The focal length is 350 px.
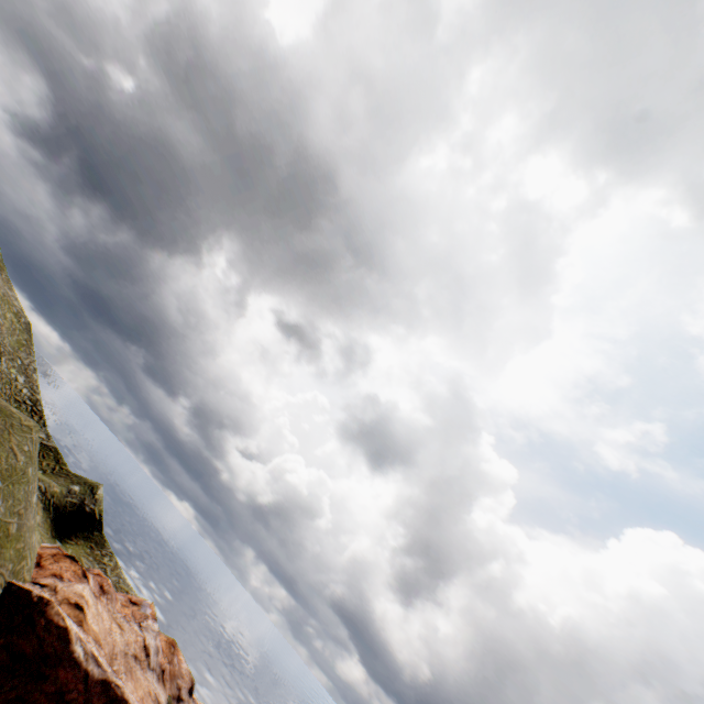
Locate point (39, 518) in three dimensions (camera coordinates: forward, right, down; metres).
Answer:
(31.75, -28.23, 15.03)

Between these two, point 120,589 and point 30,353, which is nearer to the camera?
point 120,589

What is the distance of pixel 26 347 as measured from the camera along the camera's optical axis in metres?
49.1

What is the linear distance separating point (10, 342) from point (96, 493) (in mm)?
23727

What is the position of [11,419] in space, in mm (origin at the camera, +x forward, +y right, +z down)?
(22266, -21535, 4279)

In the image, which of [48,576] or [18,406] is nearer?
[48,576]

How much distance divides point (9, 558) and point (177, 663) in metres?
22.6

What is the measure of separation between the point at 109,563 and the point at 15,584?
19075mm

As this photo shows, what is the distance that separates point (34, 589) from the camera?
66.9 ft

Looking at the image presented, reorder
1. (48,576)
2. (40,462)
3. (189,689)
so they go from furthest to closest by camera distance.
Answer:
(40,462) → (189,689) → (48,576)

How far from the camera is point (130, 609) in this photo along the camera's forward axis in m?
29.2

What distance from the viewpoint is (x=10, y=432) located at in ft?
71.9

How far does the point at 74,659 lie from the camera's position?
756 inches

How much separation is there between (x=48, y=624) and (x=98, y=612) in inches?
235

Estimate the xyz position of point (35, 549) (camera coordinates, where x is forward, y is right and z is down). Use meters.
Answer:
(24.19, -21.73, 13.57)

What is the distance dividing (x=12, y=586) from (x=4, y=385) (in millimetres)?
32245

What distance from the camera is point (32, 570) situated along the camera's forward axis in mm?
22500

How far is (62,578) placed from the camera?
2344cm

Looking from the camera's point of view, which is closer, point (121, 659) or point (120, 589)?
point (121, 659)

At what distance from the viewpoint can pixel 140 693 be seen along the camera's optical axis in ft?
82.8

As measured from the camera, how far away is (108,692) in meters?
19.1

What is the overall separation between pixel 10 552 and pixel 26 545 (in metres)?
1.86

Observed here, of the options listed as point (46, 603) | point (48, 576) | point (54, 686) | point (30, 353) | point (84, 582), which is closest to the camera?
point (54, 686)
